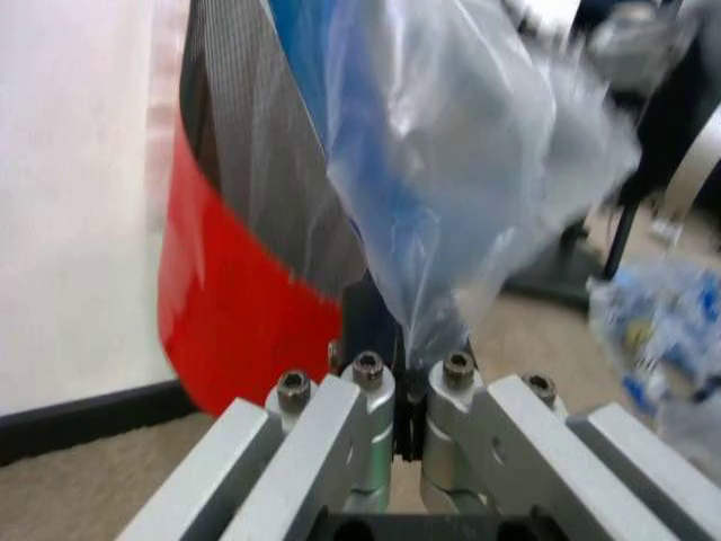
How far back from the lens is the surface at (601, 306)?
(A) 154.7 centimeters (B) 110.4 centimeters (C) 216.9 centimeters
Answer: (B) 110.4 centimeters
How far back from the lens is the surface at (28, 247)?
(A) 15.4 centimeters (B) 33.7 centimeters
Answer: (B) 33.7 centimeters
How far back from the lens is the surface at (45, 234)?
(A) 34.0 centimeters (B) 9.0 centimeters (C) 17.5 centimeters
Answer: (A) 34.0 centimeters
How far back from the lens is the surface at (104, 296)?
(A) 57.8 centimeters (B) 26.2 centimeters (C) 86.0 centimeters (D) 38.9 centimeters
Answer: (D) 38.9 centimeters
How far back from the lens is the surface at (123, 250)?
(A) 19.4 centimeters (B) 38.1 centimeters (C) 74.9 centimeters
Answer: (B) 38.1 centimeters
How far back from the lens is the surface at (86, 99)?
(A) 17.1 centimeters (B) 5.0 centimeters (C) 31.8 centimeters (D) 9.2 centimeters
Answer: (C) 31.8 centimeters
